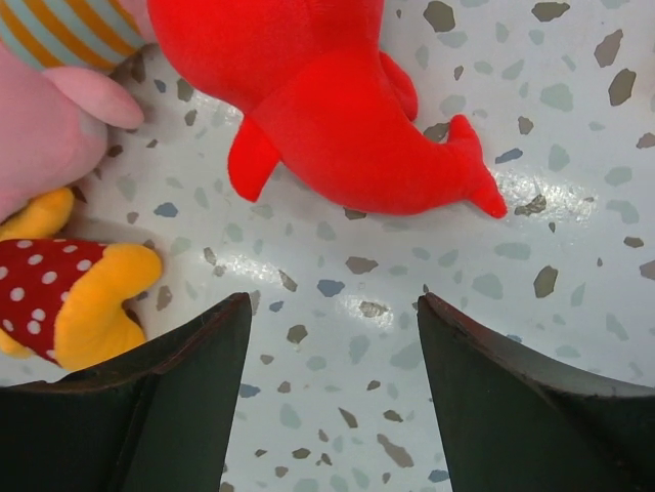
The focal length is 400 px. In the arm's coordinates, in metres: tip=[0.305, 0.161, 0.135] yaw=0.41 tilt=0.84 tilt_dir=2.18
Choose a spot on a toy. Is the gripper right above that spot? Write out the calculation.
Toy: pixel (301, 66)
Going straight down, the gripper lands at: (373, 269)
Offset right in the picture ≈ -0.024 m
Offset up in the picture ≈ 0.103 m
Picture right, in the arm's axes = (cos(yaw), sin(yaw)) = (cos(0.41), sin(0.41)) = (0.917, 0.399)
Picture up, in the arm's axes = (-sin(yaw), cos(yaw)) = (-0.399, 0.917)
Move = offset right × picture right + offset up × picture up = -0.024 × (0.917, 0.399) + 0.103 × (-0.399, 0.917) = (-0.063, 0.085) m
New position = tip + move = (0.305, 0.161) + (-0.063, 0.085) = (0.242, 0.246) m
Distance to move = √((-0.063)² + 0.085²) = 0.106 m
Lined up (within 0.02 m)? 0.106 ≥ 0.02, so no
